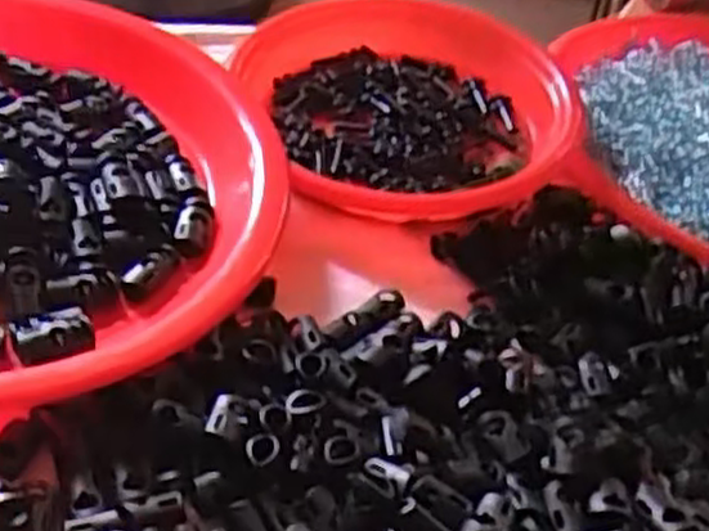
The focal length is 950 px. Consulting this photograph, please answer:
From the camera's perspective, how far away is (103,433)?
0.302 meters

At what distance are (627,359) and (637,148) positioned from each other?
12.6 centimetres

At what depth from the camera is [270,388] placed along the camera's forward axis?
1.099ft

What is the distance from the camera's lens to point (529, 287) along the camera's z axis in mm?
399

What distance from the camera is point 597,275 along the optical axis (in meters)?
0.403

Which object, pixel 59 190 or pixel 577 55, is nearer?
pixel 59 190

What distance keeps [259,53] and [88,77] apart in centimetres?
8.6

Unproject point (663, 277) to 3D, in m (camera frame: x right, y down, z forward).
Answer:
(0.120, 0.006, 0.404)

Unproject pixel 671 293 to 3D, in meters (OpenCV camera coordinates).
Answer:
(0.122, 0.013, 0.400)

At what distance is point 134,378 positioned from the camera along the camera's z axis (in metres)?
0.311

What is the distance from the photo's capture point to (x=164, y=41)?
0.464 meters

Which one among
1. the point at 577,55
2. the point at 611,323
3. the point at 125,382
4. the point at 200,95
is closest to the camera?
the point at 125,382

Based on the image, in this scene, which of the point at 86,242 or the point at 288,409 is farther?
the point at 86,242

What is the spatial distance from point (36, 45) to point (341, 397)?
0.785 ft

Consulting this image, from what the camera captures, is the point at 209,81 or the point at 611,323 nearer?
the point at 611,323

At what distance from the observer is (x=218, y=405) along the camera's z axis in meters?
0.310

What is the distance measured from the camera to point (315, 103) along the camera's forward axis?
472mm

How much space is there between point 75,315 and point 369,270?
128 mm

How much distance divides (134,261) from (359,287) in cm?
9.3

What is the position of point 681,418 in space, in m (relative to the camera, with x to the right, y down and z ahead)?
(0.118, 0.058, 0.370)

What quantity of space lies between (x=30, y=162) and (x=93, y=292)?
0.243 feet

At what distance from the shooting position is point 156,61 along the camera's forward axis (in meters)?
0.454

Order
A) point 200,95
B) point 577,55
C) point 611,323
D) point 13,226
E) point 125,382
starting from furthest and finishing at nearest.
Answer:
1. point 577,55
2. point 200,95
3. point 611,323
4. point 13,226
5. point 125,382
